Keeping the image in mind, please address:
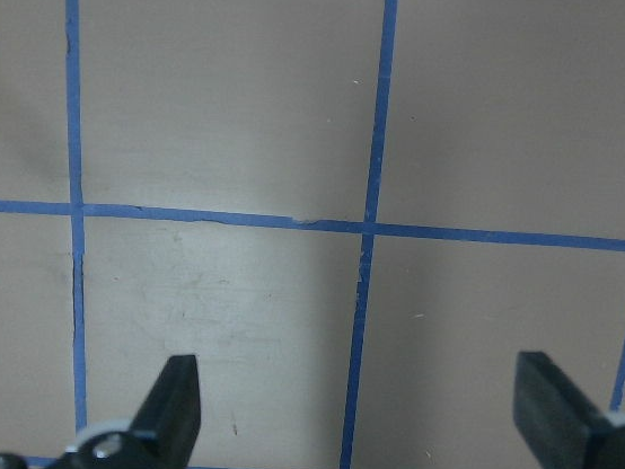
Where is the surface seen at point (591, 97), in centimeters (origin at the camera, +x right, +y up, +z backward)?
(22.6, 11.1, -42.5)

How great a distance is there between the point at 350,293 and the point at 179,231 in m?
0.15

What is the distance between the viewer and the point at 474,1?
1.353ft

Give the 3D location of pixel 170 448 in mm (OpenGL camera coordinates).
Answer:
(-29, -44, -107)

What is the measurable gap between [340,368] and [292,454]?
0.09 m

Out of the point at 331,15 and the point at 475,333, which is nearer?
the point at 331,15

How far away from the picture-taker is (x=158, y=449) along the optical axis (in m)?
0.10

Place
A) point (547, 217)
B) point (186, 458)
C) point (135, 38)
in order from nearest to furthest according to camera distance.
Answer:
point (186, 458), point (135, 38), point (547, 217)

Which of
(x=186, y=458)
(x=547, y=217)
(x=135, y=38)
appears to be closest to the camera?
(x=186, y=458)

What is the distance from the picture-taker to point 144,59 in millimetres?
413

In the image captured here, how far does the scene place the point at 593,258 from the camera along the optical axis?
0.44 meters

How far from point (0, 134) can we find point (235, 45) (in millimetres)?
201

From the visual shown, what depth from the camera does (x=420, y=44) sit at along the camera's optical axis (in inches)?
16.37

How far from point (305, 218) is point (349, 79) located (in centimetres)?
11.7

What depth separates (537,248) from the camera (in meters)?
0.44

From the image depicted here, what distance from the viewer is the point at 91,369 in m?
0.45

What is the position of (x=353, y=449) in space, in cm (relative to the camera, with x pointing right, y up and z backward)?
(3.7, -19.3, -46.7)

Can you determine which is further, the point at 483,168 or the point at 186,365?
the point at 483,168

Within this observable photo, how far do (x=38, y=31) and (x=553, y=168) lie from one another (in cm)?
42.5

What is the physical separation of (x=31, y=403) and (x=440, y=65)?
1.474ft

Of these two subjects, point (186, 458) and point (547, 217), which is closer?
point (186, 458)

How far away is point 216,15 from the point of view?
409mm

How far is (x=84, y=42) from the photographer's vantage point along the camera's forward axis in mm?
409
